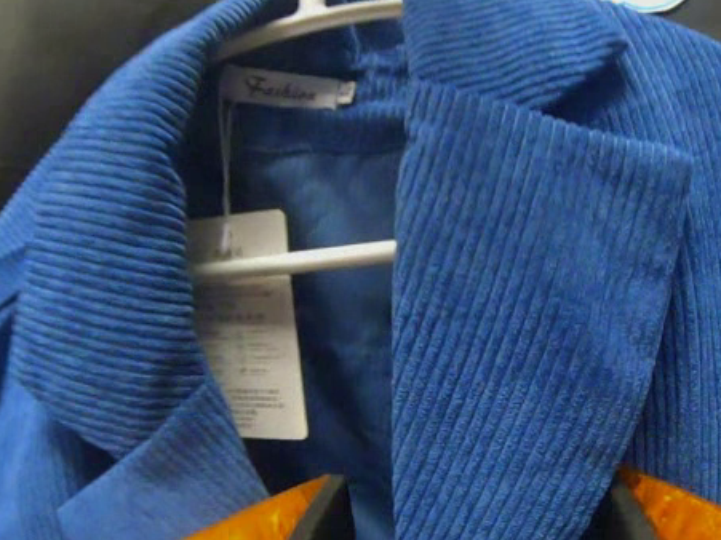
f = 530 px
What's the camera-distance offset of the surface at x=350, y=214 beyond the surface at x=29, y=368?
About 4.8 cm.
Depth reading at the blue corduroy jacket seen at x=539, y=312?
12.1 cm.
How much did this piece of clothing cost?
Can't tell from the photo.
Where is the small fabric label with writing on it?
It is on the inside of the garment, just below the back of the collar.
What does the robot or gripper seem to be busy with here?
Apparently handling a jacket on a hanger.
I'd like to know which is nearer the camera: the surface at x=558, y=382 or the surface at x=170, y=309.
I'd say the surface at x=558, y=382.
